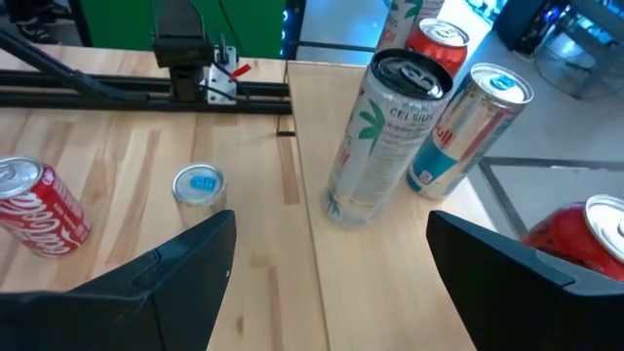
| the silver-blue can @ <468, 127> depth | 0.267 meters. |
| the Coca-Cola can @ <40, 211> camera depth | 0.314 meters. |
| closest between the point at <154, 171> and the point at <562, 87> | The point at <154, 171>. |
